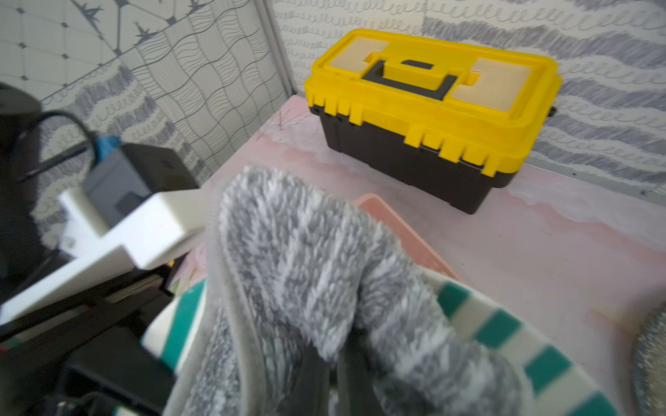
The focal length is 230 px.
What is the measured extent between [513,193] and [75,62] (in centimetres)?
75.1

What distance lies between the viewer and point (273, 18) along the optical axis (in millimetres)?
591

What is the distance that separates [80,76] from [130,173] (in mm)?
471

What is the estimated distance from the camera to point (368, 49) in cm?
40.5

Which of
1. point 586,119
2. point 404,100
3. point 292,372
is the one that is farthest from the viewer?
point 586,119

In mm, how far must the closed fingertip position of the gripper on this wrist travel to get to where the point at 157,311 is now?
108

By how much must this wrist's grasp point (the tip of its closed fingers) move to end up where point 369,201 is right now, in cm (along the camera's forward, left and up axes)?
(26.3, -6.1, 5.3)

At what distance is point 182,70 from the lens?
1.615 ft

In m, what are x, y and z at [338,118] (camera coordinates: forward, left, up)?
(0.409, -0.014, 0.138)

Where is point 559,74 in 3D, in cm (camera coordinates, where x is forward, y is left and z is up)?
(34.9, -34.5, 18.0)

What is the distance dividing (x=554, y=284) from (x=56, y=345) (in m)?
0.490

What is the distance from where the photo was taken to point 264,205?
0.252 feet

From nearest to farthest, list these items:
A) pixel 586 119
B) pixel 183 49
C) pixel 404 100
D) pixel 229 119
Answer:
pixel 404 100, pixel 586 119, pixel 183 49, pixel 229 119

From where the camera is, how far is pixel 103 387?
101 millimetres

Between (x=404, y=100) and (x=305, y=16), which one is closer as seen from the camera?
(x=404, y=100)

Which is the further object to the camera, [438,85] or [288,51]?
[288,51]

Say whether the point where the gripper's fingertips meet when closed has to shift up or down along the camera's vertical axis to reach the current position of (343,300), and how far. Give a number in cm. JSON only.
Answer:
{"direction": "up", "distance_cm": 2.1}

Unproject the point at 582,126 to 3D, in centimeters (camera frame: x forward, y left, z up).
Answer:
(37.6, -40.8, 11.6)

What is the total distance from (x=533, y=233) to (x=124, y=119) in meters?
0.743

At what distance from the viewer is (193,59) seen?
1.639 feet

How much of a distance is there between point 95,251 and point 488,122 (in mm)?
346

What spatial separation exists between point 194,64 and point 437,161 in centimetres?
53.0

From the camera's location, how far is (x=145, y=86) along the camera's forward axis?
1.483ft

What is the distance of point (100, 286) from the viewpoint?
128 mm

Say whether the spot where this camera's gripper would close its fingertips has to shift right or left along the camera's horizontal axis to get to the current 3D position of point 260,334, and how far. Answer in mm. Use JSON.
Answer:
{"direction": "left", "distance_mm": 24}

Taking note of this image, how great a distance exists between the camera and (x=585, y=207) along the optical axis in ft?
1.227
